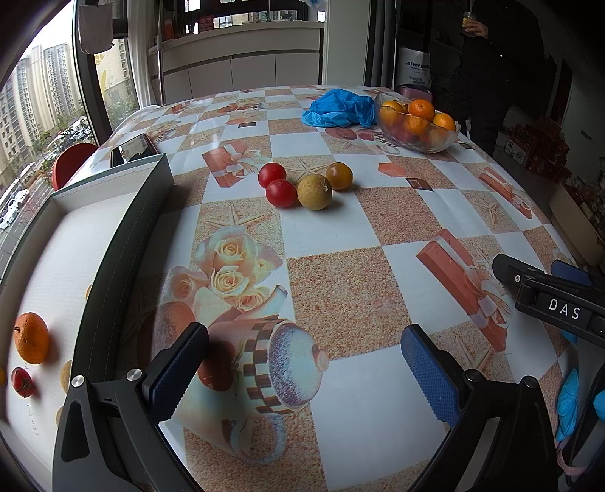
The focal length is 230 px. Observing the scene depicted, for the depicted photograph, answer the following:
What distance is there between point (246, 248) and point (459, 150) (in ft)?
1.136

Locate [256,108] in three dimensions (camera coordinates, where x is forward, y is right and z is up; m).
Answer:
(0.357, -0.089, 0.276)

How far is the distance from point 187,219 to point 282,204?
0.253 feet

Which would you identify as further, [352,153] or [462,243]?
[352,153]

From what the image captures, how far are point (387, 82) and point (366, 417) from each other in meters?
1.734

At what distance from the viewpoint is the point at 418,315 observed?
0.121 meters

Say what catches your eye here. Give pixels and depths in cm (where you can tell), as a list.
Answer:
- small amber-orange fruit (339,175): 17.7 cm
- orange mandarin (31,338)
- dark phone (132,148): 26.0 cm
- small red tomato (23,381)
- dull yellow-green round fruit (315,192): 15.6 cm

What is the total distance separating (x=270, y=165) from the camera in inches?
7.03

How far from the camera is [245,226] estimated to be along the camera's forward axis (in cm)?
16.3

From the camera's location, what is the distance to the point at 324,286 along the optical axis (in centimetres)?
13.4

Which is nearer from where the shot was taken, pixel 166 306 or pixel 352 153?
pixel 166 306

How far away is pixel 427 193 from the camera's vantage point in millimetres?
196

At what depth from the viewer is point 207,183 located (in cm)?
19.7

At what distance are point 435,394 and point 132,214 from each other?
7.72 inches

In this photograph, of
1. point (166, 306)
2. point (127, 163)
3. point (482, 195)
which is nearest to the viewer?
point (166, 306)

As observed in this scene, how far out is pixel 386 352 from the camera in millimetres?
108

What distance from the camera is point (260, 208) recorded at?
0.174 meters

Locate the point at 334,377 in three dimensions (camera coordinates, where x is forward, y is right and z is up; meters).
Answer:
(0.101, 0.014, -0.057)
